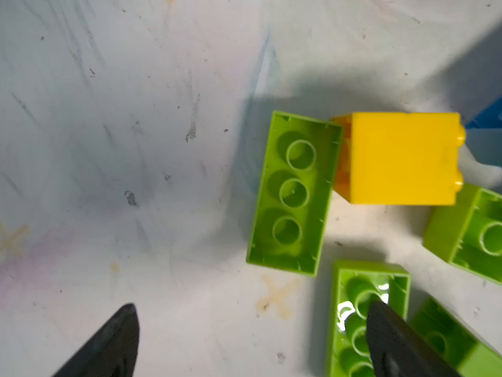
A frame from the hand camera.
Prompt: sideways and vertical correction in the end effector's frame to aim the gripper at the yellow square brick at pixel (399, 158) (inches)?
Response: right by 2.3 inches / up by 1.4 inches

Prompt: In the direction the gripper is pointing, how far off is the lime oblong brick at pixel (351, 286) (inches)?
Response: 1.1 inches

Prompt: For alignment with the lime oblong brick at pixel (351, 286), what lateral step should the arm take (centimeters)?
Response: right by 4.7 centimeters

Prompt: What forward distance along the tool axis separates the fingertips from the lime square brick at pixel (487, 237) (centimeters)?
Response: 3.0 centimeters

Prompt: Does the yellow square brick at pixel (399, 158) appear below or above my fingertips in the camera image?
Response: above

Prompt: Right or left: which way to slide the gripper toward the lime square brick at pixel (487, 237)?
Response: right

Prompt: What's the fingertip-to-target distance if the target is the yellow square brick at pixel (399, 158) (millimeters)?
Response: 76 millimeters

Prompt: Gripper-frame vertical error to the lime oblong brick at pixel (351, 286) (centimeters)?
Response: down by 2.3 centimeters

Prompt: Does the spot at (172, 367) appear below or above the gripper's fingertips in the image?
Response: below

